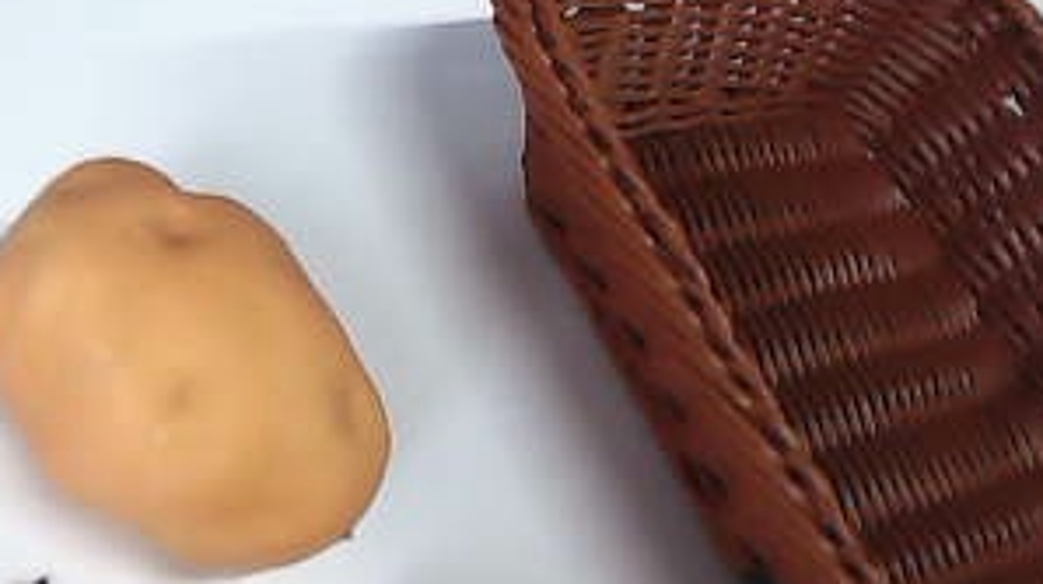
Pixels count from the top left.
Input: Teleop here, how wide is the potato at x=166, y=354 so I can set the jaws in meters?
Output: 0.065
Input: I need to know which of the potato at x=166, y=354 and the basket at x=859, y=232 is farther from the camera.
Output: basket
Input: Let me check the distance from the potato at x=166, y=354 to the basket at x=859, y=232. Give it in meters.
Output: 0.238
